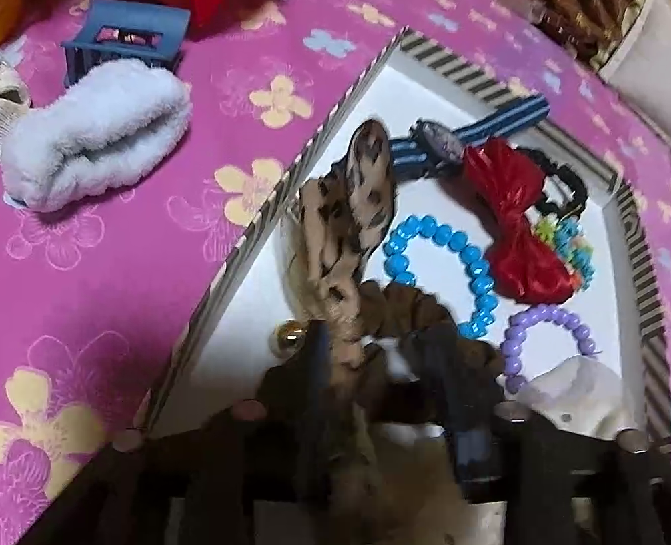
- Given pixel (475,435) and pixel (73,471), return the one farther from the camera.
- Pixel (73,471)
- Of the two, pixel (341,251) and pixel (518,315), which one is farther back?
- Pixel (518,315)
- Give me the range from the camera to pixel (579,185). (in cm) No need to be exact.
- 27 cm
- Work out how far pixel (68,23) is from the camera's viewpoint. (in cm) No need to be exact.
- 19 cm
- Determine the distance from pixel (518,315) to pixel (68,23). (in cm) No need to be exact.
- 33 cm
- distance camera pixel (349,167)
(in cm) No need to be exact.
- 13 cm
